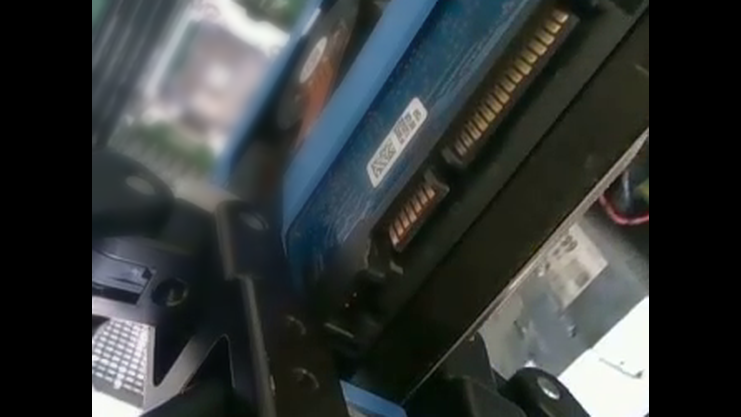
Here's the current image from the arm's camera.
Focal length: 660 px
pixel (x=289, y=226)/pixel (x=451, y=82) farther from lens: Pixel (x=289, y=226).
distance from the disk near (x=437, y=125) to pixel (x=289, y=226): 4.1 cm.
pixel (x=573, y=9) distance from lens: 8.8 cm.
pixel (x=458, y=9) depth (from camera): 10.6 cm.
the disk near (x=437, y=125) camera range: 9.8 cm.
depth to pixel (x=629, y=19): 8.5 cm.
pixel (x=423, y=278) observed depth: 10.0 cm.
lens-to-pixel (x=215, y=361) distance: 9.1 cm.
